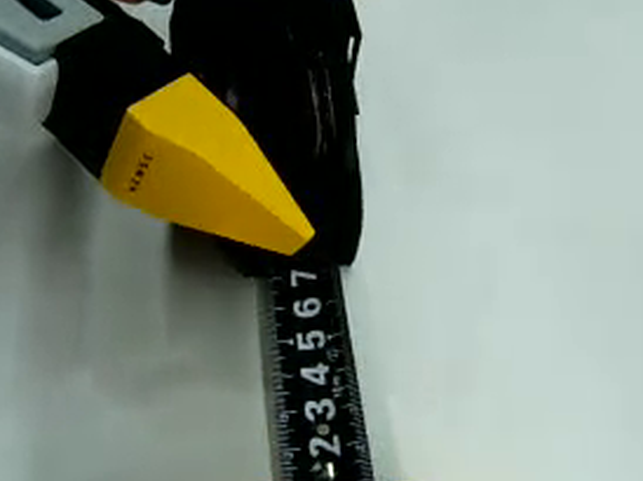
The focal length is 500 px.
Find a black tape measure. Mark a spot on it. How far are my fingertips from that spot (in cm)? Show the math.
Where the fingertips would meet: pixel (347, 471), depth ~ 12.5 cm
Black tape measure: pixel (325, 477), depth ~ 10.6 cm
Ahead = object depth - fingertip depth = 10.6 - 12.5 = -1.9 cm
Right of the fingertips ~ -0.6 cm
Down from the fingertips ~ -0.8 cm
Total distance = sqrt(ahead**2 + right**2 + down**2) = sqrt((-1.9)**2 + (-0.6)**2 + (-0.8)**2) = 2.1 cm
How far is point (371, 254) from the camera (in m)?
0.165
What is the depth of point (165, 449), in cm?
13.8
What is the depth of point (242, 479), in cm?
13.2
